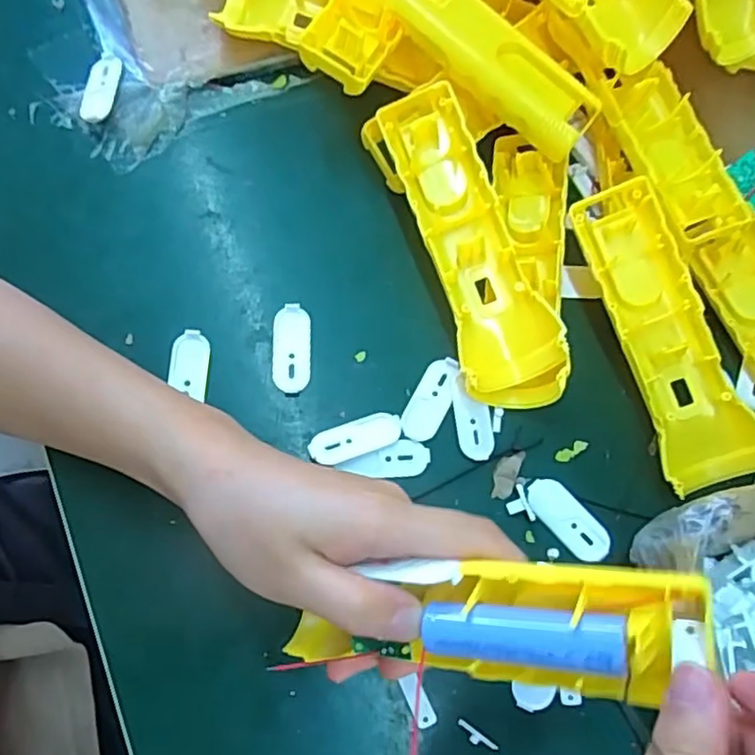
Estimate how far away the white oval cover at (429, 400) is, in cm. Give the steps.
Edges: (454, 359), (410, 439)
Physical size ≈ 4.9 cm
Apparent size = √((454 − 410)² + (439 − 359)²) = 91 px
Focal length ≈ 650 px
Distance from the camera = focal length × physical size / apparent size = 650 × 4.9 / 91 = 35.0 cm
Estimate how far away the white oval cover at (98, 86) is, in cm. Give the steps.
Edges: (110, 56), (91, 124)
Physical size ≈ 4.2 cm
Apparent size = √((110 − 91)² + (124 − 56)²) = 71 px
Distance from the camera = focal length × physical size / apparent size = 650 × 4.2 / 71 = 38.5 cm
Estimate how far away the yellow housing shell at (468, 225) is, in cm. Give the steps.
Edges: (431, 83), (560, 398)
Physical size ≈ 18.3 cm
Apparent size = √((560 − 431)² + (398 − 83)²) = 340 px
Distance from the camera = focal length × physical size / apparent size = 650 × 18.3 / 340 = 35.0 cm
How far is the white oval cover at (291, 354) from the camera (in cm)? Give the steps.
Edges: (291, 304), (291, 395)
Physical size ≈ 5.0 cm
Apparent size = 395 − 304 = 91 px
Distance from the camera = focal length × physical size / apparent size = 650 × 5.0 / 91 = 35.7 cm
